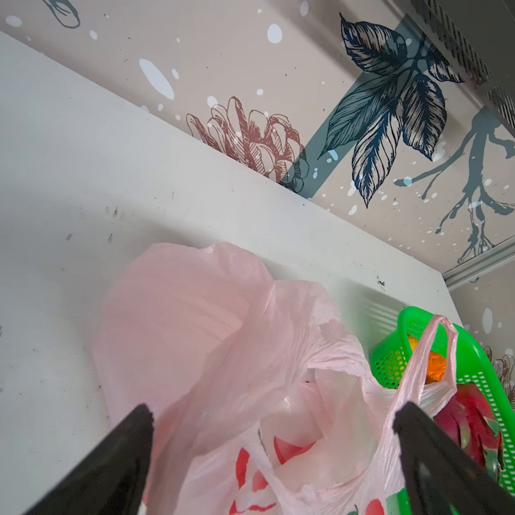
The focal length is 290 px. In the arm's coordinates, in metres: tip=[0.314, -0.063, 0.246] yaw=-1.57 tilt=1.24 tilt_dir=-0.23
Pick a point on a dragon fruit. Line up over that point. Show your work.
Dragon fruit: at (465, 419)
Spot straight below the gripper: (111, 479)
Offset right in the picture ≈ 0.422 m
Offset up in the picture ≈ 0.071 m
Picture right, in the arm's axes = (cos(yaw), sin(yaw)) = (cos(-1.57), sin(-1.57)) = (0.001, -1.000)
Picture up, in the arm's axes = (-sin(yaw), cos(yaw)) = (1.000, 0.001)
Move = offset right · picture right + offset up · picture up = 0.422 · (0.001, -1.000) + 0.071 · (1.000, 0.001) = (0.071, -0.422) m
New position = tip + move = (0.314, -0.063) + (0.071, -0.422) = (0.385, -0.485) m
Distance to move = √(0.071² + (-0.422)²) = 0.428 m
Lined up already (within 0.02 m)? 0.428 ≥ 0.02, so no
